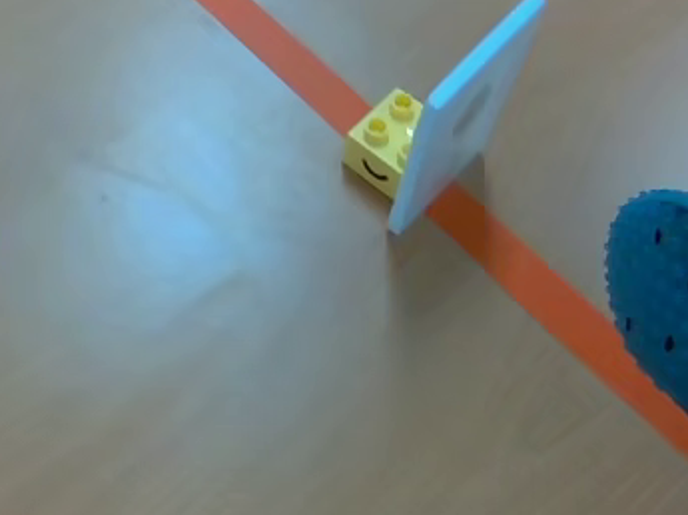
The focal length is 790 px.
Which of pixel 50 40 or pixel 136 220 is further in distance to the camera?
pixel 50 40

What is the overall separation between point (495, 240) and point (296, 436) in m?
0.10

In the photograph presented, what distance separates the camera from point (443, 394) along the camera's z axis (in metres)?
0.27

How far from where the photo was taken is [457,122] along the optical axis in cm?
26.1

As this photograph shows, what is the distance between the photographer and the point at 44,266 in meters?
0.27

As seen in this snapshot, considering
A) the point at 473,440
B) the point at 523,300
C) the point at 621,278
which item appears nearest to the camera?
the point at 621,278

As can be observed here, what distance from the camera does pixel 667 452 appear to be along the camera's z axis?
10.90 inches

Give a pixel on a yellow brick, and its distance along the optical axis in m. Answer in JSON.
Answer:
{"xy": [387, 138], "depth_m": 0.288}

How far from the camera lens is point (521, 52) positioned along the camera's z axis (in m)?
0.28

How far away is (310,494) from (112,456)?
6.4cm

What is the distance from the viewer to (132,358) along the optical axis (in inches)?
10.33

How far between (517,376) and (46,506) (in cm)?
16.0

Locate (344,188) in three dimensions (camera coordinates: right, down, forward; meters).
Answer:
(0.000, -0.026, 0.300)

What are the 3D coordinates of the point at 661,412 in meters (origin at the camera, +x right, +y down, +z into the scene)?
(0.104, 0.051, 0.282)

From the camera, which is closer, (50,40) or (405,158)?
(405,158)

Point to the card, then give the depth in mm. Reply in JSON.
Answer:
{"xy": [465, 108], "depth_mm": 257}

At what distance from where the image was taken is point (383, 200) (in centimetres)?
30.0

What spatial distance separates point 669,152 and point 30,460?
26.5 cm

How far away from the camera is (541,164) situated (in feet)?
1.04
